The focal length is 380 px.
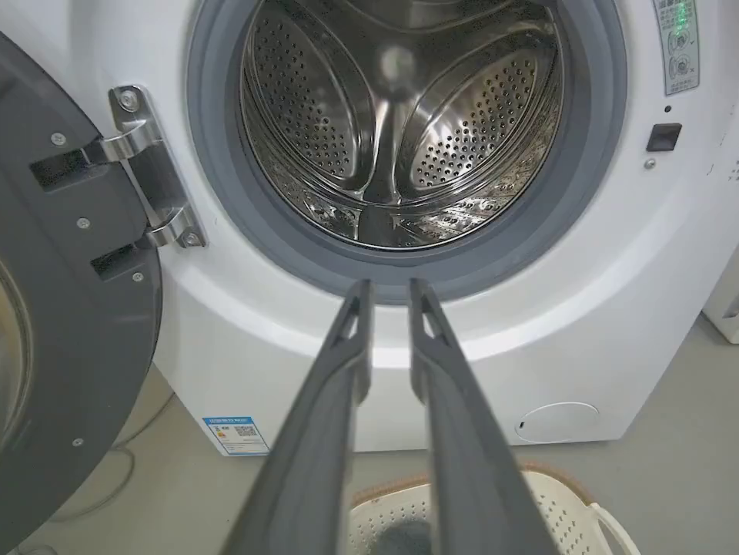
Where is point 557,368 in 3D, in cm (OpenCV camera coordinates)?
(22.2, 10.8, 43.4)

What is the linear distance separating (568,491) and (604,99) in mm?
385

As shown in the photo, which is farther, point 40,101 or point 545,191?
point 545,191

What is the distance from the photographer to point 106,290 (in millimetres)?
303

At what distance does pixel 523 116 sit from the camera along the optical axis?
63.2 cm

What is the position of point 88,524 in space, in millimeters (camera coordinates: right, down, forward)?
(-424, 372, 585)

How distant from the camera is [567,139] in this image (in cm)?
31.3

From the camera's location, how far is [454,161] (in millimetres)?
683

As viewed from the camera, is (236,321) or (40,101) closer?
(40,101)

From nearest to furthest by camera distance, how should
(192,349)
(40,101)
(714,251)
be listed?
(40,101) < (714,251) < (192,349)

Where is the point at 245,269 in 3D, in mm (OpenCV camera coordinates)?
(-126, -8, 392)

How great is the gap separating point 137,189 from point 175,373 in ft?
0.792

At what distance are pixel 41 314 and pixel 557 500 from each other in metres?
0.507

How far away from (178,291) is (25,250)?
138 mm

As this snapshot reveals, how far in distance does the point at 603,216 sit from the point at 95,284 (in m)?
0.427

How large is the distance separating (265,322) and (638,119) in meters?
0.399

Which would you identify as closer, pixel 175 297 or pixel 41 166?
pixel 41 166

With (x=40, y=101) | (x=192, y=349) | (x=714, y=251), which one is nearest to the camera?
(x=40, y=101)

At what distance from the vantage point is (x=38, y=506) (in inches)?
12.99

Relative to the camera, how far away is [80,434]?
0.335 meters

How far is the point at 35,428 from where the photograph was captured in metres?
0.306

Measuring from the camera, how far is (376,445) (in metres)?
0.573

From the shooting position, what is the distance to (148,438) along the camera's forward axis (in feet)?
2.262
